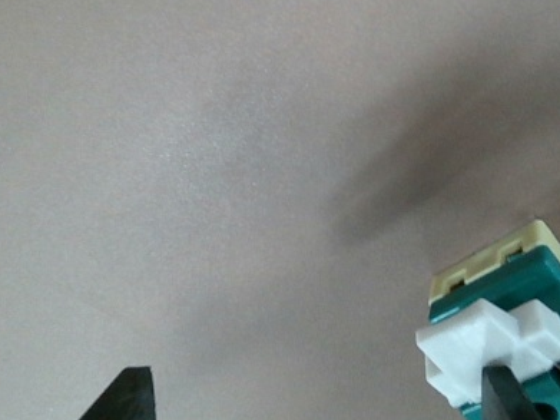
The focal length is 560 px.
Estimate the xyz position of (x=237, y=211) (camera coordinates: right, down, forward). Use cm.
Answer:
(-1.5, 0.0, 21.1)

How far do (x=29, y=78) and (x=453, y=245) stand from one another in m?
0.168

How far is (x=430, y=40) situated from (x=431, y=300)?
0.085 meters

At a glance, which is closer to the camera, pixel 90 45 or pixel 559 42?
pixel 559 42

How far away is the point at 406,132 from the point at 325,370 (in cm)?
10.8

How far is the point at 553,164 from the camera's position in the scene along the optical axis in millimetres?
161

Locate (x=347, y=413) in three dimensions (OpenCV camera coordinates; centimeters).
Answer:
(2.9, 8.5, 23.7)

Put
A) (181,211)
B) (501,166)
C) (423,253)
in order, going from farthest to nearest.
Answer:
(181,211) > (423,253) > (501,166)

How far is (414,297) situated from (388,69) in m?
0.084

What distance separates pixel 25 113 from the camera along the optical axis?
0.226 m

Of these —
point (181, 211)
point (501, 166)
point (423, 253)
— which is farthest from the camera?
point (181, 211)

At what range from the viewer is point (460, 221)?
181mm

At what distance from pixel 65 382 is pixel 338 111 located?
7.98 inches

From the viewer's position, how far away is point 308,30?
0.171m

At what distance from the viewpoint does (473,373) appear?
0.147 metres

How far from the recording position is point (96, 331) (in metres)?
0.268

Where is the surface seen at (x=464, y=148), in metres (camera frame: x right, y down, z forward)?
(0.058, -0.019, 0.169)

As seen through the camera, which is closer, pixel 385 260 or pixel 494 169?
pixel 494 169

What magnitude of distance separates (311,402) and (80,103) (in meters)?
0.151

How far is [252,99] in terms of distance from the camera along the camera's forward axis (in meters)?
0.189

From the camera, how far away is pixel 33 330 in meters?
0.282

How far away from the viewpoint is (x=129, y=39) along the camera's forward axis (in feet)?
0.641

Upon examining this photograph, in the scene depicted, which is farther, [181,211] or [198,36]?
[181,211]
